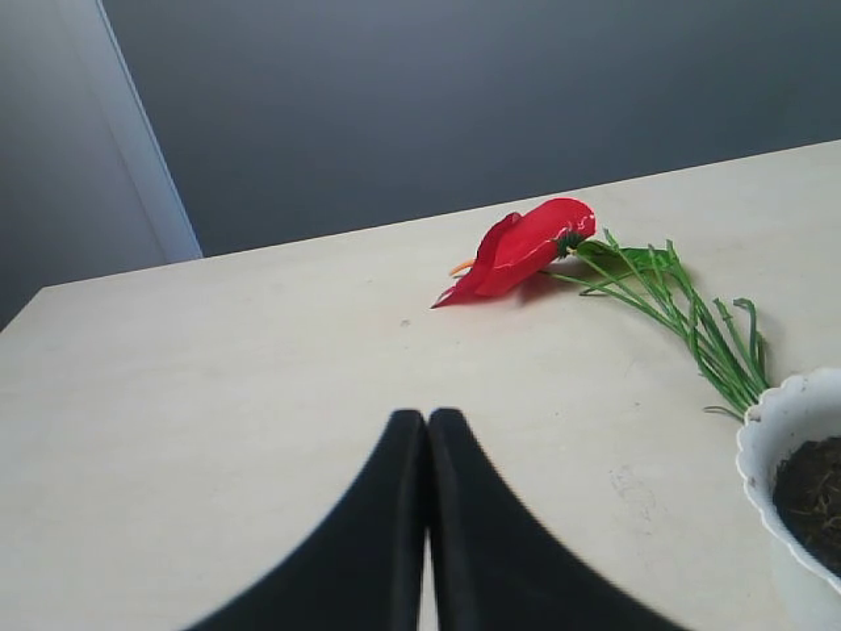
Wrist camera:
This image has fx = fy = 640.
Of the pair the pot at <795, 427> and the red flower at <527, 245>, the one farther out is the red flower.
